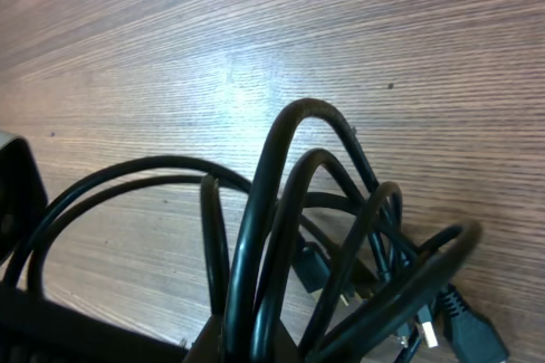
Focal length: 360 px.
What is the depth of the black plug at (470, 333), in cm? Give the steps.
True size ≈ 2.0 cm
Endpoints: (451, 345), (489, 322)
Apparent size = √((489 - 451)² + (345 - 322)²) = 44 px
Depth = focal length × true size / apparent size = 360 × 2.0 / 44 = 16.4 cm
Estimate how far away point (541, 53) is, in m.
0.160
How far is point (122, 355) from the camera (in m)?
0.097
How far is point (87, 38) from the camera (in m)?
0.342
